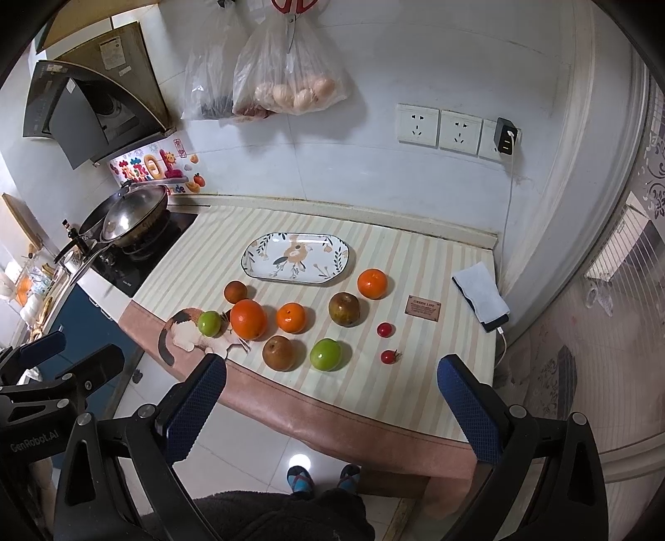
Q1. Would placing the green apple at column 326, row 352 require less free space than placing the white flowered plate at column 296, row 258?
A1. Yes

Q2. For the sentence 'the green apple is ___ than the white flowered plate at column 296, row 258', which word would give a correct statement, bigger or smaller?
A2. Smaller

